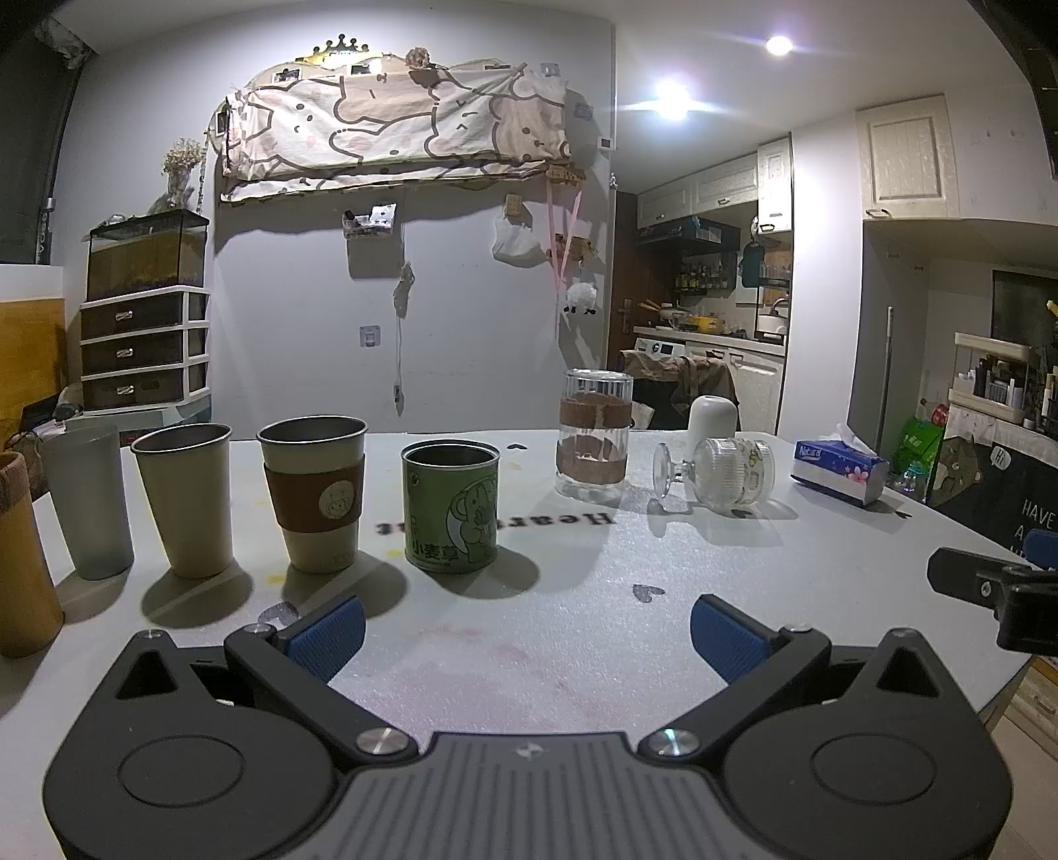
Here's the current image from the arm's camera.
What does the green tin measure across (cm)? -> 6.7 cm
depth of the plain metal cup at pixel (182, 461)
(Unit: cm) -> 27.3 cm
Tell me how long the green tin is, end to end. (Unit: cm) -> 10.4 cm
